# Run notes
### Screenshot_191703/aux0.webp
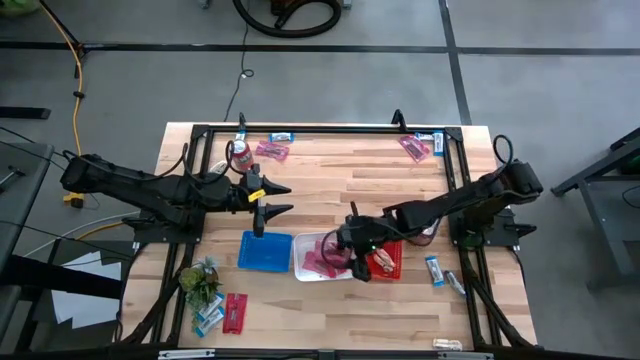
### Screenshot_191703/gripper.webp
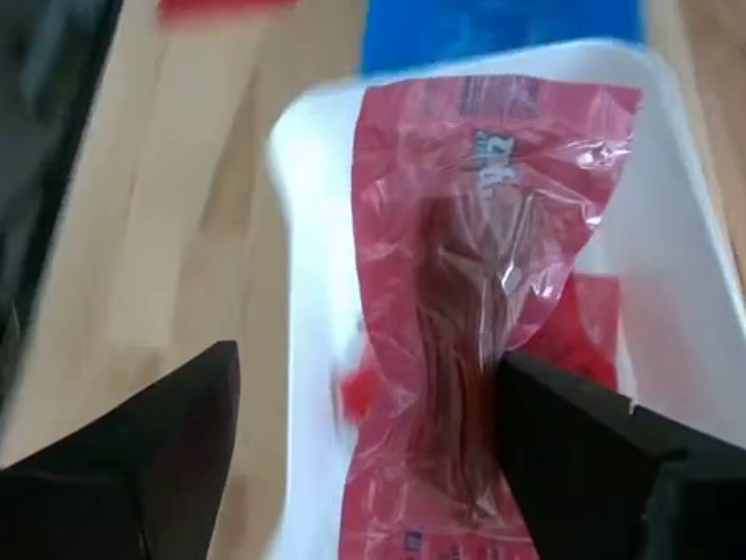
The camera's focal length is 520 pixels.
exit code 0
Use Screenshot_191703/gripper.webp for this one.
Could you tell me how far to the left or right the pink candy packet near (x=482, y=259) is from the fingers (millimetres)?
right by 22
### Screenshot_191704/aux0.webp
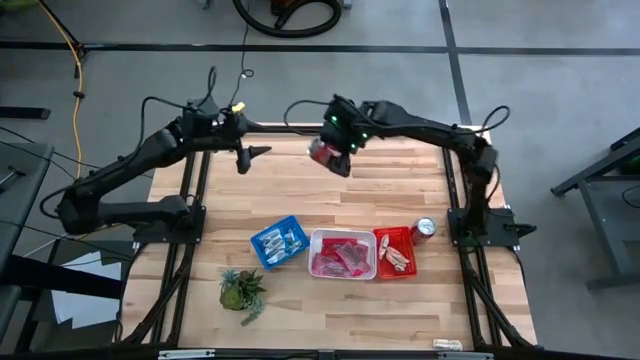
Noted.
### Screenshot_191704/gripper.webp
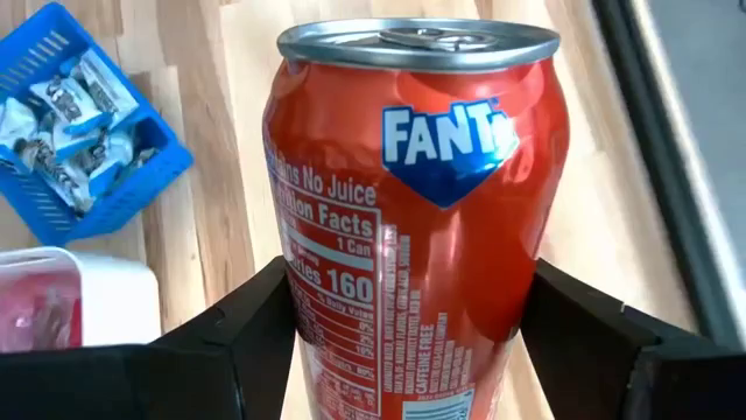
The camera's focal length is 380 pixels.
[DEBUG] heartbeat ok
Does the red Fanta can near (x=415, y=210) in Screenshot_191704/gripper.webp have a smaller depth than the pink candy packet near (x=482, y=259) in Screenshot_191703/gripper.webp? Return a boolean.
True
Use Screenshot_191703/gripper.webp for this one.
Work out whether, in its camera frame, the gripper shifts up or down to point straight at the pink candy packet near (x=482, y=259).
up
